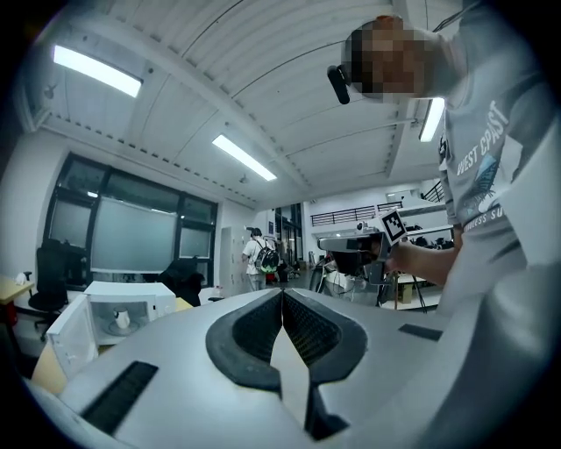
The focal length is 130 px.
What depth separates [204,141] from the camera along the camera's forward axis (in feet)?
5.525

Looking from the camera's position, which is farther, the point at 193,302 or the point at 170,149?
the point at 170,149

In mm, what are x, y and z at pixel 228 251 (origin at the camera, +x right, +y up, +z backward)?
(-1140, -494, -2714)

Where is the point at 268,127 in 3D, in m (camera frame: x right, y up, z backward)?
(-0.178, 1.384, -1.568)

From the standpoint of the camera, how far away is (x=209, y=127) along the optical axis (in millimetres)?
1451

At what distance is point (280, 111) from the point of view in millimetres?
1336

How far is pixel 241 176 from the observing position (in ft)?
8.953

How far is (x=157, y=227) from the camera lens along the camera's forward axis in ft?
6.718

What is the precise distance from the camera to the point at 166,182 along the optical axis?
7.001ft

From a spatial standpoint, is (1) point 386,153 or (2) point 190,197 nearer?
(1) point 386,153

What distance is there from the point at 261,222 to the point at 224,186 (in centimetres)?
169.8

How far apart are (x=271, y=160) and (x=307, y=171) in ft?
2.636

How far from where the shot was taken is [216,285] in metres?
2.829

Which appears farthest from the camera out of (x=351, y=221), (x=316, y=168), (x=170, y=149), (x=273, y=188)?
(x=351, y=221)

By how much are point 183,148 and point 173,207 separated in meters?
1.298

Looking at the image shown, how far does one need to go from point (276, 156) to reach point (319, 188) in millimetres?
1621

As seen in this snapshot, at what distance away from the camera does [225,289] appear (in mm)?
2583
